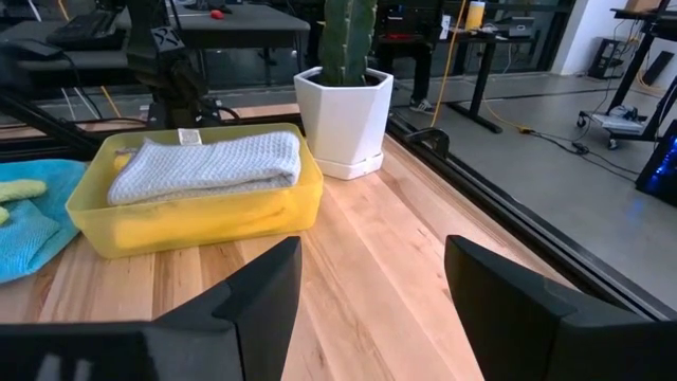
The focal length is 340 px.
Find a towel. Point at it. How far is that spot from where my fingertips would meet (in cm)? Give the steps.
Where the fingertips would meet: pixel (377, 249), depth ≈ 10.9 cm
Towel: pixel (252, 163), depth ≈ 38.0 cm
Forward = object depth − fingertip depth = 38.0 − 10.9 = 27.1 cm
Right of the fingertips ≈ -11.2 cm
Down from the fingertips ≈ -5.0 cm
Straight-line distance = √(forward² + right² + down²) = √(27.1² + (-11.2)² + (-5.0)²) = 29.7 cm
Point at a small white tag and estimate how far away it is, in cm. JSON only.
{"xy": [188, 135], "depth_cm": 42.5}
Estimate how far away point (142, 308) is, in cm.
31.3
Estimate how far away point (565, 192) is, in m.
2.218
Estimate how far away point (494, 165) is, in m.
2.467
